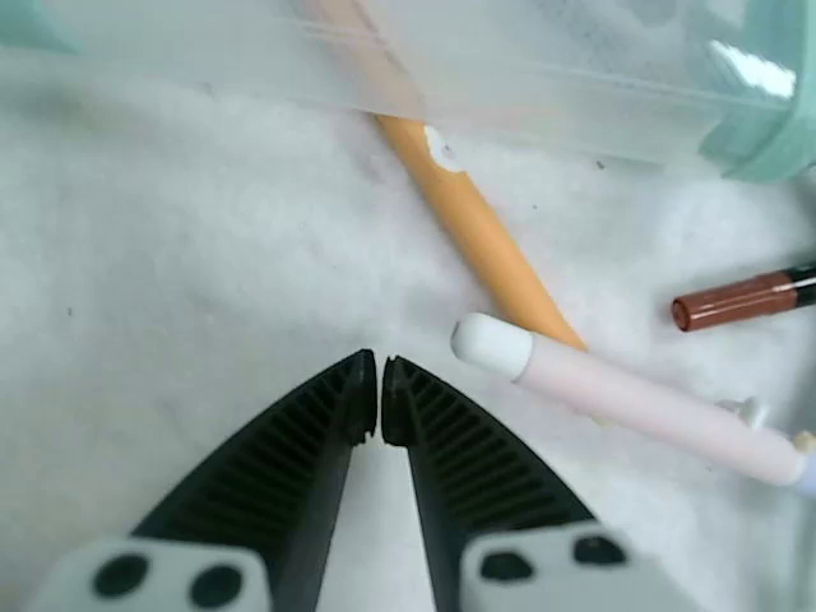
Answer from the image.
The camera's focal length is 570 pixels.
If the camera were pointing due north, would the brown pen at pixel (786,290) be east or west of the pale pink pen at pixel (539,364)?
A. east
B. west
A. east
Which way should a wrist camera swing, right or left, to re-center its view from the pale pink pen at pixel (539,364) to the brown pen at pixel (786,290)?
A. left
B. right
B. right
